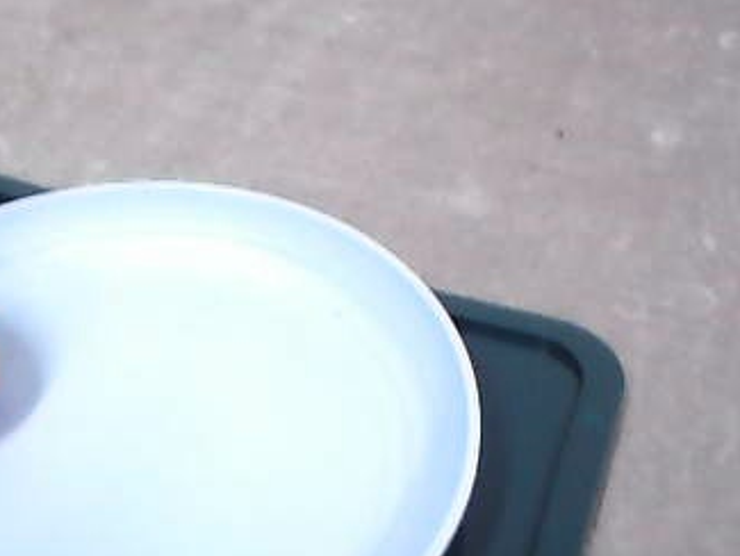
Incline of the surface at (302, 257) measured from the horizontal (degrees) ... 44 deg
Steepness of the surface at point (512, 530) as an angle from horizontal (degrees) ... 1 deg
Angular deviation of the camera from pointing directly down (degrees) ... 47 deg
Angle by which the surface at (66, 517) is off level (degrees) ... 0 deg
